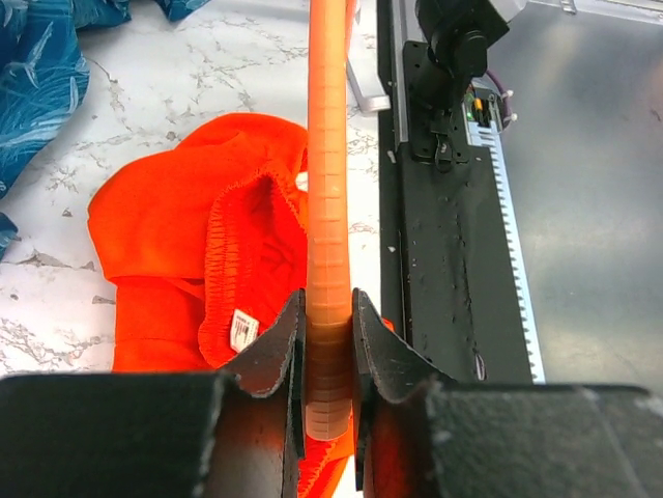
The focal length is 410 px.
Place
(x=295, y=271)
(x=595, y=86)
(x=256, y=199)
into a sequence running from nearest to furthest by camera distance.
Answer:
(x=256, y=199) → (x=295, y=271) → (x=595, y=86)

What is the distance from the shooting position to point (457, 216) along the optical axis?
44.0 cm

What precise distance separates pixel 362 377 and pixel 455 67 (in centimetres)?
41.6

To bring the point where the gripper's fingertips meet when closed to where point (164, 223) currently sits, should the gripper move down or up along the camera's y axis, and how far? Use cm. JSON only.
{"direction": "up", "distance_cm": 4.1}

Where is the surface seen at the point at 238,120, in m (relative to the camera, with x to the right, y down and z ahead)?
(-0.103, -0.135, 0.424)

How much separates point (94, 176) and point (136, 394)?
0.433 metres

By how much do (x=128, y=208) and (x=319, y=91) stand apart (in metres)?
0.275

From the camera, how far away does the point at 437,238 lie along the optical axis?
0.426m

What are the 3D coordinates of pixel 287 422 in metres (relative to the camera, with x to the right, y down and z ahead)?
(-0.009, 0.031, 0.072)

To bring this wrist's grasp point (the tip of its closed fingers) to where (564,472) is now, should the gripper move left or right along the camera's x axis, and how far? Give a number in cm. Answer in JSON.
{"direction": "right", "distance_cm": 1.9}

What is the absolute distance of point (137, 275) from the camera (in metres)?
0.319

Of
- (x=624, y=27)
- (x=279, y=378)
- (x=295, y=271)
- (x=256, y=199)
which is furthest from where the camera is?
(x=624, y=27)

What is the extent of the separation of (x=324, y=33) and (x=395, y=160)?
36.9 centimetres

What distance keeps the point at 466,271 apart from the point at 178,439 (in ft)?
1.328

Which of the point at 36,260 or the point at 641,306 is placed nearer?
the point at 36,260

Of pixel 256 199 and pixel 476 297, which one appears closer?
pixel 256 199

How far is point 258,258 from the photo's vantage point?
34.0cm

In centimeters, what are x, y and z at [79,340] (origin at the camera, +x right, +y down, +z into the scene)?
(-21.2, 7.4, 33.1)

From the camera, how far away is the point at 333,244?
116mm

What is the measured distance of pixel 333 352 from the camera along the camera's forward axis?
0.385 ft

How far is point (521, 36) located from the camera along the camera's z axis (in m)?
0.607

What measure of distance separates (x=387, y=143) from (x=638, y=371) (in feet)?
1.162

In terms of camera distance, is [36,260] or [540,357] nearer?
[36,260]

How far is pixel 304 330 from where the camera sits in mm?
109

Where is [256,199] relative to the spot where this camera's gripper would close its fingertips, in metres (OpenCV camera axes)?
(-0.062, -0.059, 0.173)

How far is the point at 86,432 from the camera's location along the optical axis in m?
0.032

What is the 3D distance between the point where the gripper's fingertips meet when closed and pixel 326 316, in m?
0.033
